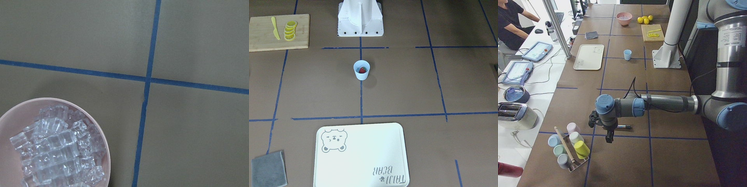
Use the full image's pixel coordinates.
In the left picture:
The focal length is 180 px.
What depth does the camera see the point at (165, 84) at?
about 14.2 inches
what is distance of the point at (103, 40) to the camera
about 14.8 inches
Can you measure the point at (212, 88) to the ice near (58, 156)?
about 12.3 inches
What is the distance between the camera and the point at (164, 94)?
about 14.1 inches
